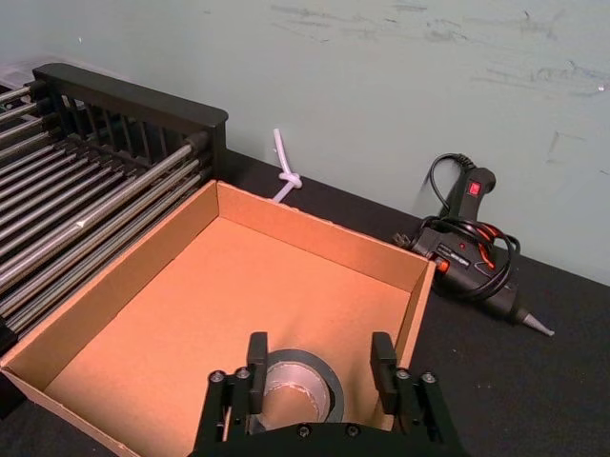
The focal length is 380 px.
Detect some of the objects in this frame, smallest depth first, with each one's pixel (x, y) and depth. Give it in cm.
1. gray tape roll: [302, 369], 22.6 cm
2. cardboard box: [127, 360], 24.3 cm
3. metal dish rack: [91, 162], 38.7 cm
4. white plastic stick: [293, 180], 39.5 cm

